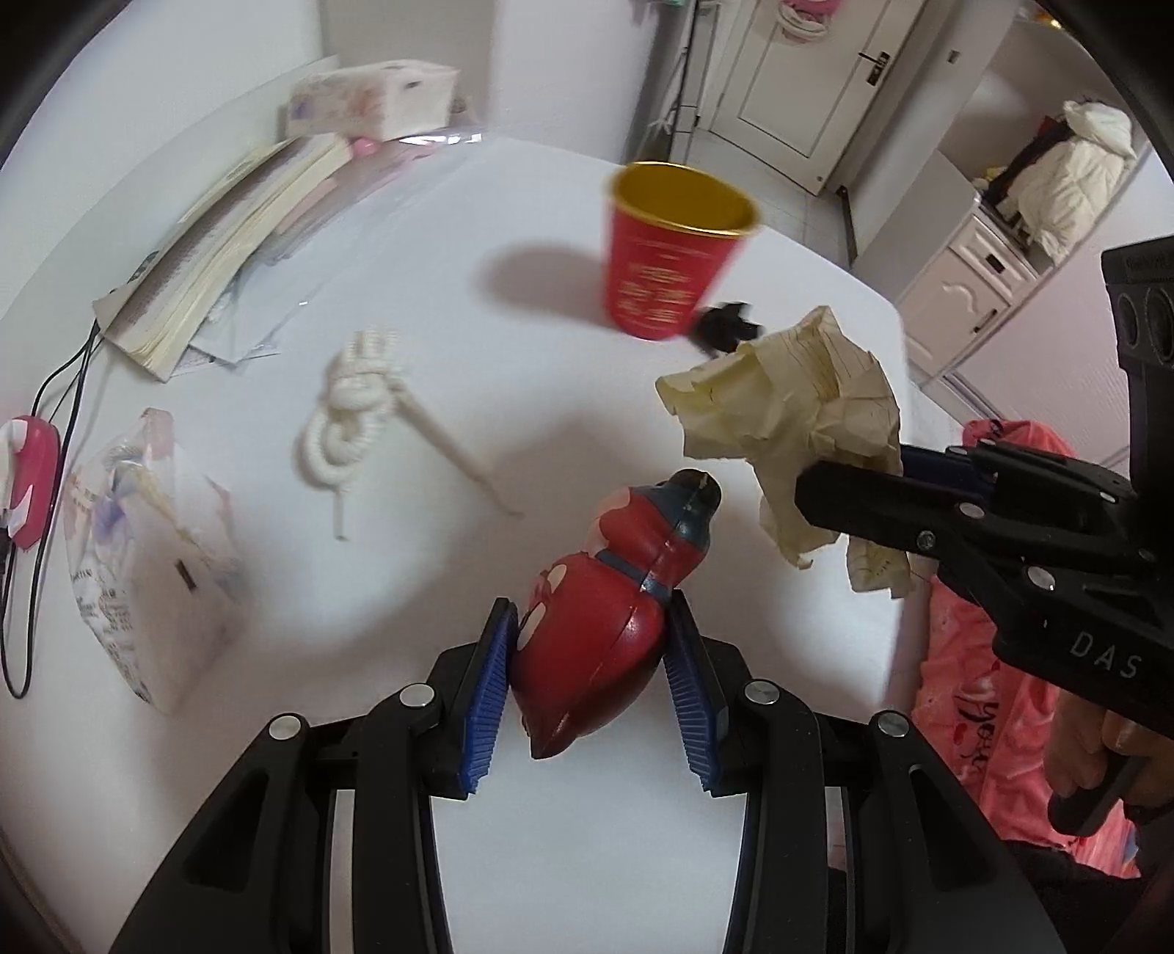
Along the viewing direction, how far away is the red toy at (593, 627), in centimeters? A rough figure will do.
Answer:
9cm
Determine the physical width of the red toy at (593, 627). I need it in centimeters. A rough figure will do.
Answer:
3cm
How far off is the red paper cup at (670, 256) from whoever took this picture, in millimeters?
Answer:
169mm
